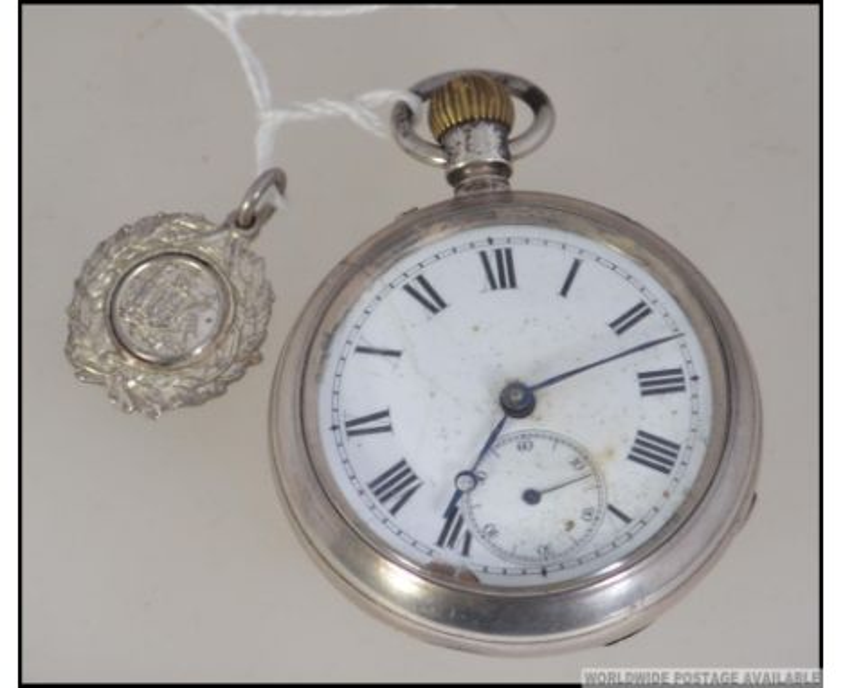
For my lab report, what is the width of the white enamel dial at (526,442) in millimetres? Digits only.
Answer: 41
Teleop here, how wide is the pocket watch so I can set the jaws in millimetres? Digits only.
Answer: 50
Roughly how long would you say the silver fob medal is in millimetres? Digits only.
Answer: 30
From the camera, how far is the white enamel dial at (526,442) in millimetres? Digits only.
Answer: 197
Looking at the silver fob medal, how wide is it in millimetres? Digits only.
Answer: 21
